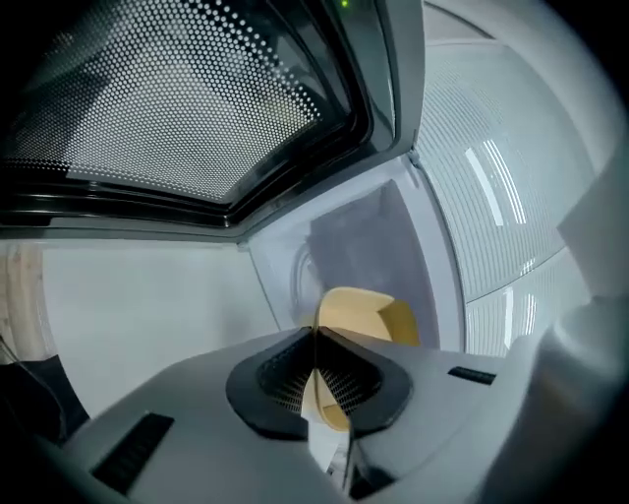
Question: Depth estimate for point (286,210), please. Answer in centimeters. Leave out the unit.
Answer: 15.6

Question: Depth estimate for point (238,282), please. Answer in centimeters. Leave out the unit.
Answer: 19.4

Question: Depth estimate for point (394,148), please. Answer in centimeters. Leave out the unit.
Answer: 9.6

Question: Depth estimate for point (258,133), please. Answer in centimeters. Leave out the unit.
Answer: 7.6

